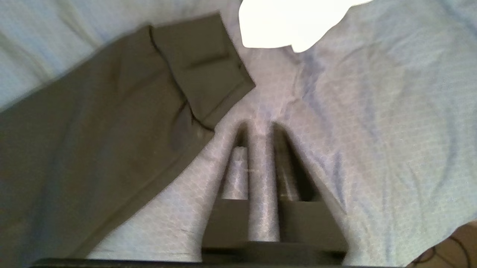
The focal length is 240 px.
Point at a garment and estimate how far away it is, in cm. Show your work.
Location: (105, 134)
Edge pixels: (67, 74), (148, 201)
Size in pixels = sqrt((148 - 67)^2 + (201 - 74)^2) = 151 px
Actual size ≈ 15.5 cm
Distance from the camera = focal length * actual size / size in pixels = 240 * 15.5 / 151 = 24.6 cm
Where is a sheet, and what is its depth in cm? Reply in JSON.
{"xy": [370, 96], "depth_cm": 25.3}
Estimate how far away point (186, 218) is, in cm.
24.6
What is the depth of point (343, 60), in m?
0.24
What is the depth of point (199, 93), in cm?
22.6
